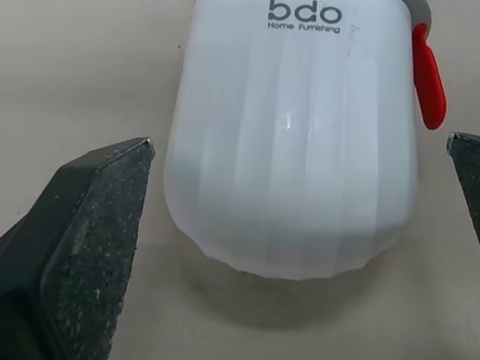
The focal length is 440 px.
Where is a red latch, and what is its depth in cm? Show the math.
Position in the image: (428, 80)
Edges: (415, 26), (438, 126)
Apparent span = √((438 − 415)² + (126 − 26)²) = 103 px
Actual span ≈ 2.9 cm
Depth = focal length × actual span / apparent span = 440 × 2.9 / 103 = 12.4 cm
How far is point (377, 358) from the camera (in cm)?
10.9
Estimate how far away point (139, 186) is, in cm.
9.7
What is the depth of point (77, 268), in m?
0.064
